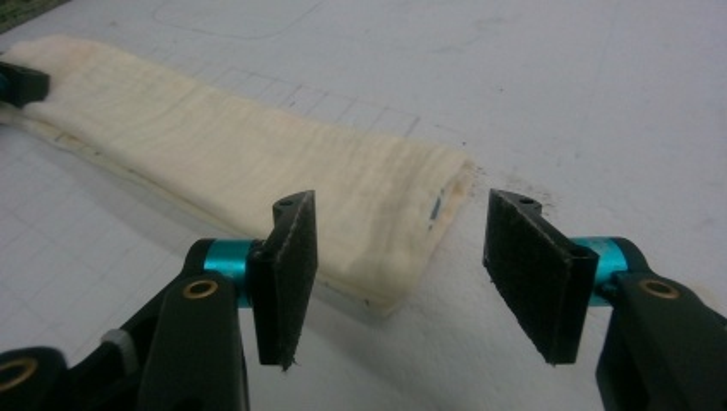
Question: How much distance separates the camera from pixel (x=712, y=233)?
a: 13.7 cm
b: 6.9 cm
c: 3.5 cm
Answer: a

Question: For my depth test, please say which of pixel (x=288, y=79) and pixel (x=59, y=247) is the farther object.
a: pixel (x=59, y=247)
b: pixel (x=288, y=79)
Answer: b

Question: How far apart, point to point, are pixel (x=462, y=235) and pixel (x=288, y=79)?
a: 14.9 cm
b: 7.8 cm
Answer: a

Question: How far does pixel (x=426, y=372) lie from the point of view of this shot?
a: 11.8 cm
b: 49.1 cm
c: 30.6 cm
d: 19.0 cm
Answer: a

